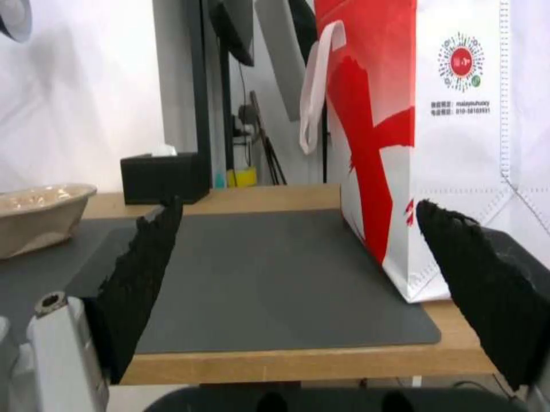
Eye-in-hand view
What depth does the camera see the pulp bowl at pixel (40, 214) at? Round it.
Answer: about 0.45 meters
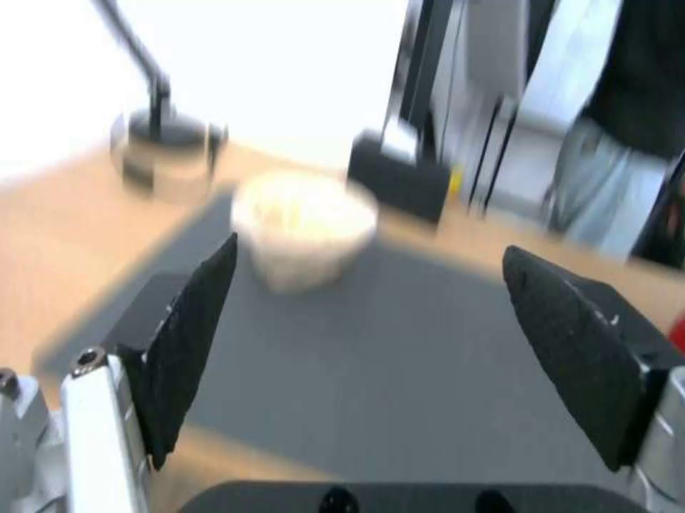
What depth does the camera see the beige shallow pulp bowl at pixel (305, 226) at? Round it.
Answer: about 0.50 meters
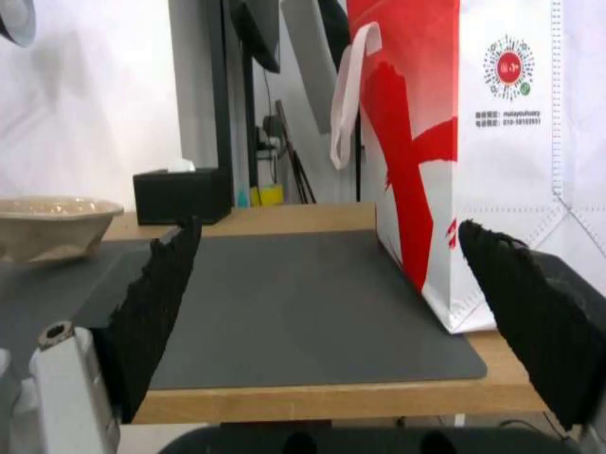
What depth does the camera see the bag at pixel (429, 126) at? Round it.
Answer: about 0.30 meters
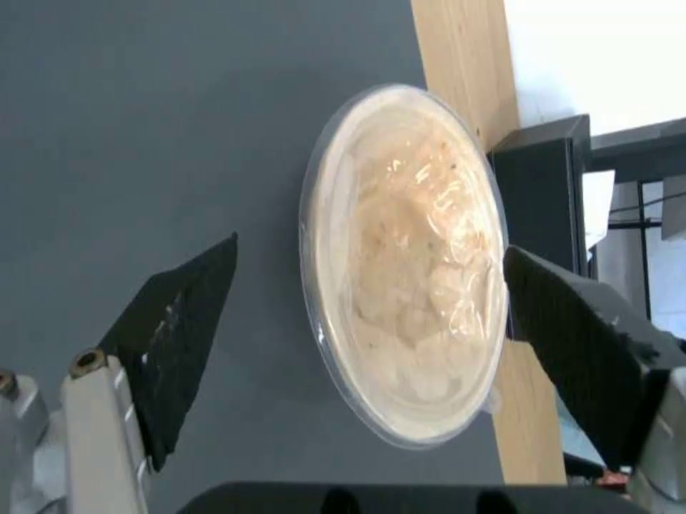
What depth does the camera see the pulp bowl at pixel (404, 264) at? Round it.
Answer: about 0.24 meters
